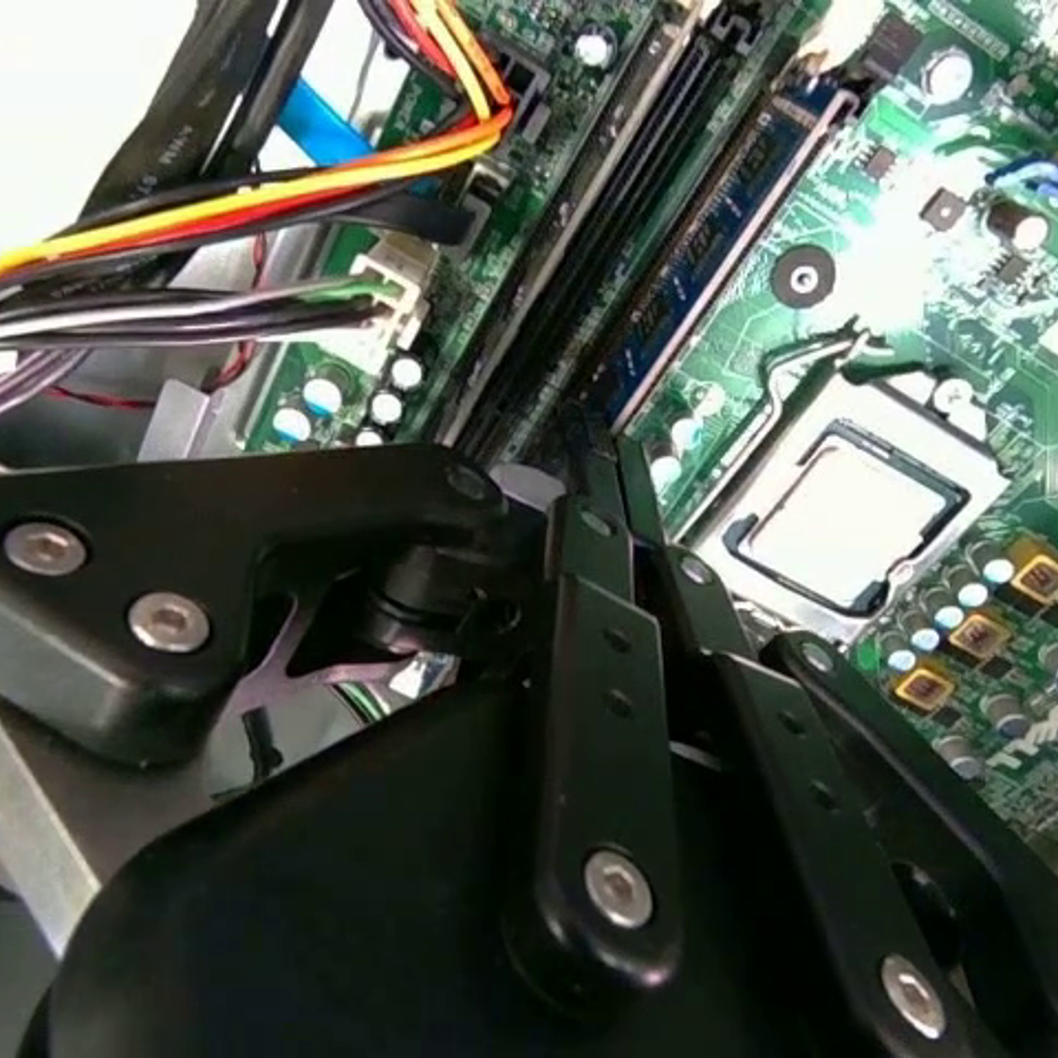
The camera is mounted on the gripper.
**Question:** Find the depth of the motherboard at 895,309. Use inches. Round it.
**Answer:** Roughly 6 in from the viewpoint.

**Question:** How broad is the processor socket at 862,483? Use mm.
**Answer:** Somewhere near 59 mm.

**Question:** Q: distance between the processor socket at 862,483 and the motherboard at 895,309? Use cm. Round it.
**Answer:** About 4 cm, straight-line.

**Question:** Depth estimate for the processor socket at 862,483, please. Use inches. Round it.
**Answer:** Depth: 7 in.

